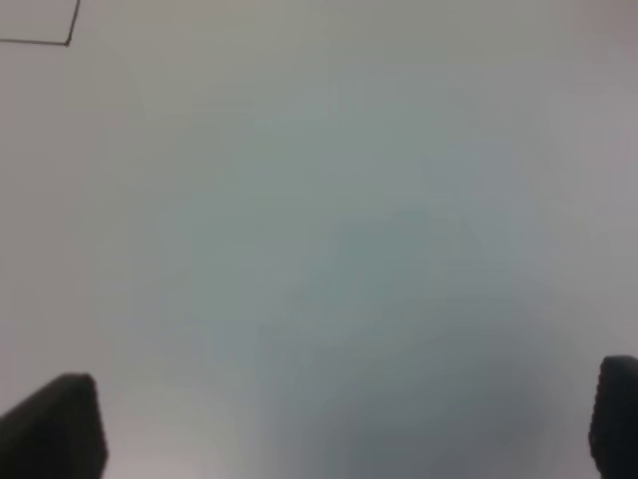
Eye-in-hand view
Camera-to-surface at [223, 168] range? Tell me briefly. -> The scene depth at the surface at [223, 168] is 41.5 centimeters.
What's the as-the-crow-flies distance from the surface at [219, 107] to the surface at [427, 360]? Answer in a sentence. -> The direct distance between the surface at [219, 107] and the surface at [427, 360] works out to 22.5 centimeters.
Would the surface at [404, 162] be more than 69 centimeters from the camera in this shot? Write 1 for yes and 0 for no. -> 0
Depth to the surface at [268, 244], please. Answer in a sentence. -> Measured from the camera, the surface at [268, 244] is 39.8 centimeters away.
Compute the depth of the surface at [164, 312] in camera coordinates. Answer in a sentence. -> Measured from the camera, the surface at [164, 312] is 37.6 centimeters away.
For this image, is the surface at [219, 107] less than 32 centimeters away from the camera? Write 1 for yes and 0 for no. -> 0
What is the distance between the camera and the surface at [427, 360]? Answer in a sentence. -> The surface at [427, 360] has a depth from the camera of 37.9 centimeters.
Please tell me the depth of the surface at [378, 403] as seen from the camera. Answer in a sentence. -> Measured from the camera, the surface at [378, 403] is 36.7 centimeters away.
